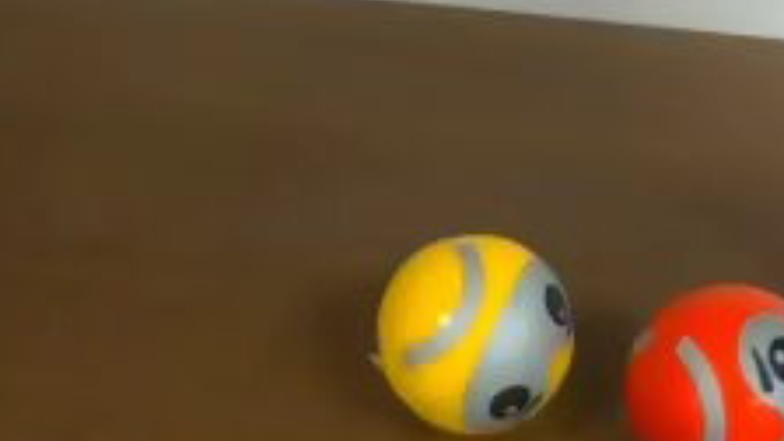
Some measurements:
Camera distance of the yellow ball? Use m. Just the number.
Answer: 0.321
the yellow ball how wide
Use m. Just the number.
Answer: 0.056
